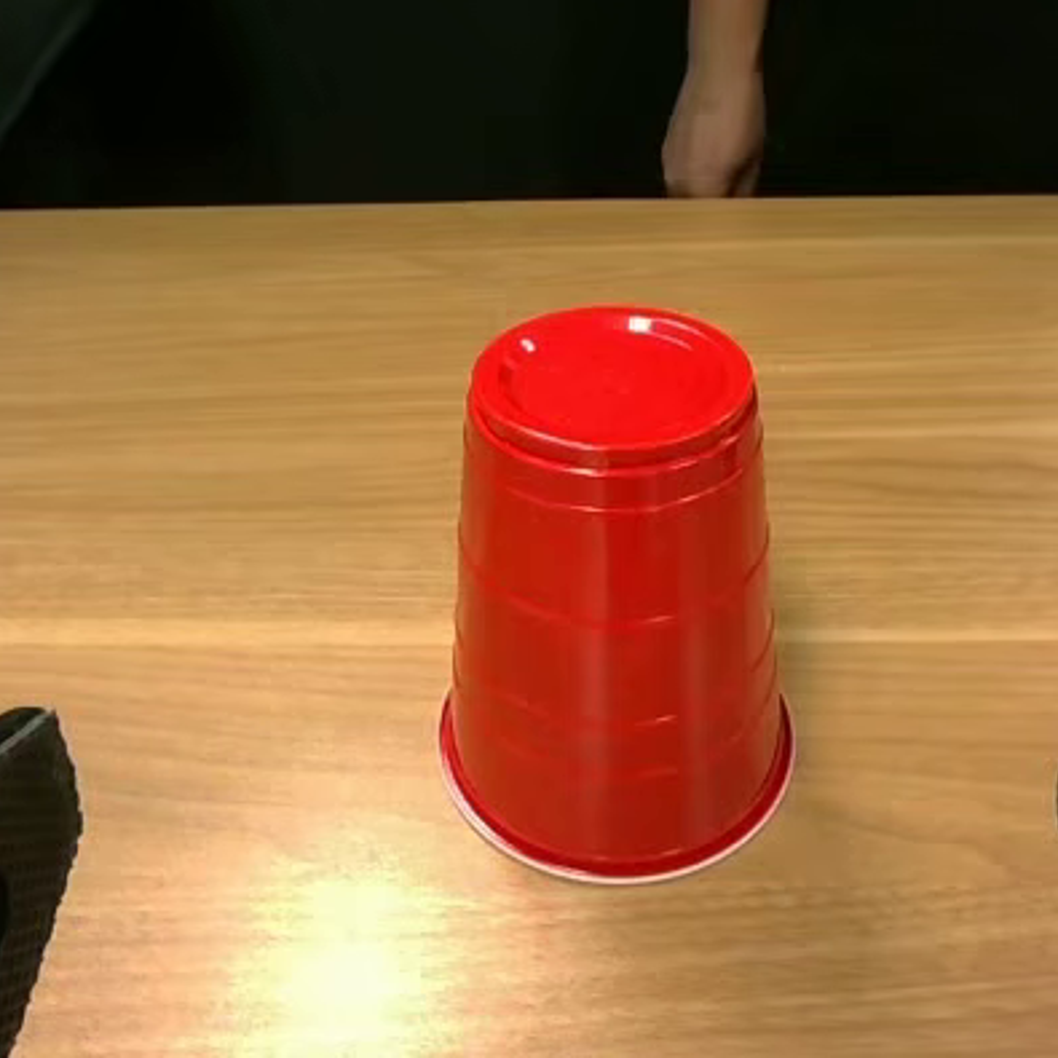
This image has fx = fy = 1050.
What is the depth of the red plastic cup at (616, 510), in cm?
25.1
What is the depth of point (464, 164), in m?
0.677
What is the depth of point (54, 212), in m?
0.624
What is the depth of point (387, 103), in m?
0.660
